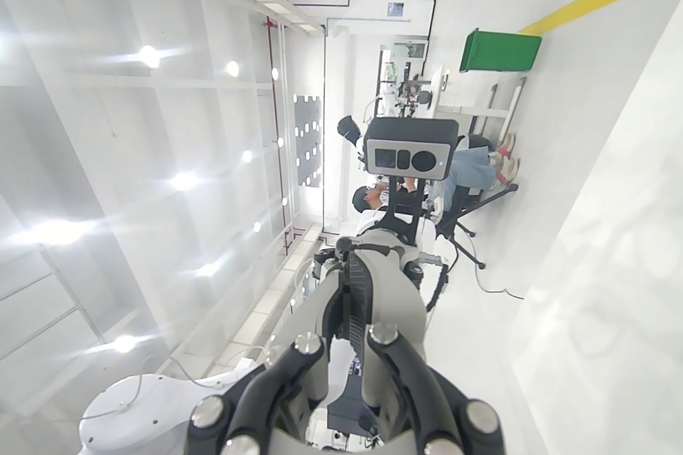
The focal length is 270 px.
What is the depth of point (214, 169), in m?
4.297
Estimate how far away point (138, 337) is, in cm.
363.0
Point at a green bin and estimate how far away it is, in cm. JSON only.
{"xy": [487, 50], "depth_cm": 187.1}
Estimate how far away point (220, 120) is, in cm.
429.1
